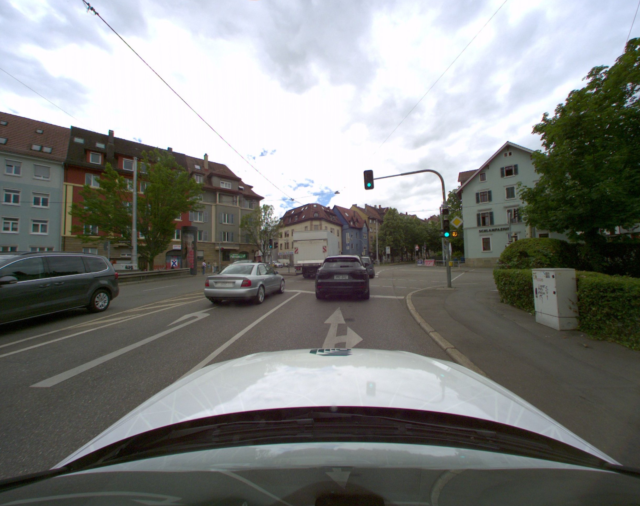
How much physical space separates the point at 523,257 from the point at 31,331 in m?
12.2

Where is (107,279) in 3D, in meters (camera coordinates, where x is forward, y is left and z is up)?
(7.68, 6.28, -0.77)

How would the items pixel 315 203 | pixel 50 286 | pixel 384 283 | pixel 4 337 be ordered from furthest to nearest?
pixel 315 203, pixel 384 283, pixel 50 286, pixel 4 337

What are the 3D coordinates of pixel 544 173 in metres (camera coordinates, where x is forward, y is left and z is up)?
(7.88, -7.19, 2.50)

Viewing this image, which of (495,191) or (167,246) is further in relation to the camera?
(495,191)

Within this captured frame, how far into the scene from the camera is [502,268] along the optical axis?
7.37 metres

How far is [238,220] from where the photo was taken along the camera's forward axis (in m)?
46.3

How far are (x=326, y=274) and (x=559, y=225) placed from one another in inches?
300

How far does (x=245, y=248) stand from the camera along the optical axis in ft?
156

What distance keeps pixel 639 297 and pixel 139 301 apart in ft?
39.9

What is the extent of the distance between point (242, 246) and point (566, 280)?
46.9 m

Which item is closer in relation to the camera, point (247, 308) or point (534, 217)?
point (247, 308)

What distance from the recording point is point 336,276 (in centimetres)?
849

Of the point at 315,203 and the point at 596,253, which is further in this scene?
the point at 315,203

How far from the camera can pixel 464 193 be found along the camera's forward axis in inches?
1440

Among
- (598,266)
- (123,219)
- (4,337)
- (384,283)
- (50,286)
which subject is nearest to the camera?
(4,337)

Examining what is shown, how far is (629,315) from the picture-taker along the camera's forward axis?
329cm

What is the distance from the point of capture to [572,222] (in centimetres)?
759

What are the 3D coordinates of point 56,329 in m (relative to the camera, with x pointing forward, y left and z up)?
(5.48, 5.51, -1.58)

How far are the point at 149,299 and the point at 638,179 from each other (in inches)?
652

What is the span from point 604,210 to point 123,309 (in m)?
14.6

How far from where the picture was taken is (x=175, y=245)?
40.5m

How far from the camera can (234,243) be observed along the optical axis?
45.6 metres
